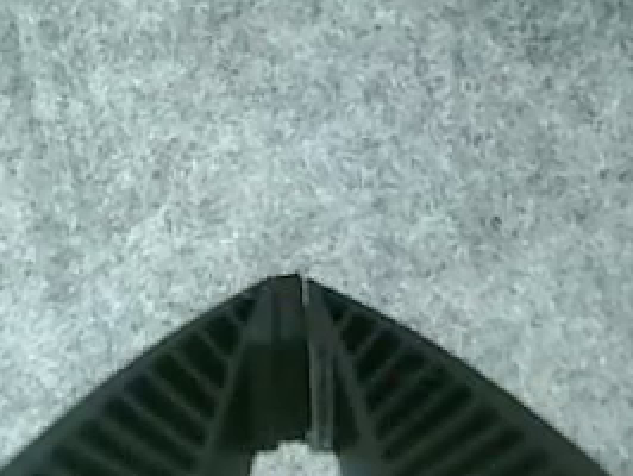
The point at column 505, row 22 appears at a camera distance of 20 centimeters.
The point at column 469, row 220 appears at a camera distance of 21 centimeters.
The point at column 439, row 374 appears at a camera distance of 11 centimeters.
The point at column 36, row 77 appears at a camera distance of 21 centimeters.
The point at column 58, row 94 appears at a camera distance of 21 centimeters.
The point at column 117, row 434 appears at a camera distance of 11 centimeters.
